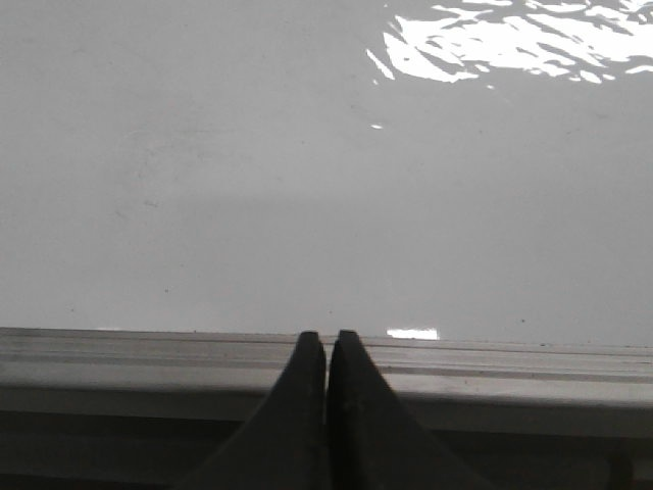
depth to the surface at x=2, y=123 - 19.6 centimetres.
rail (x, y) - x=154, y=352
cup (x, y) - Not in frame.
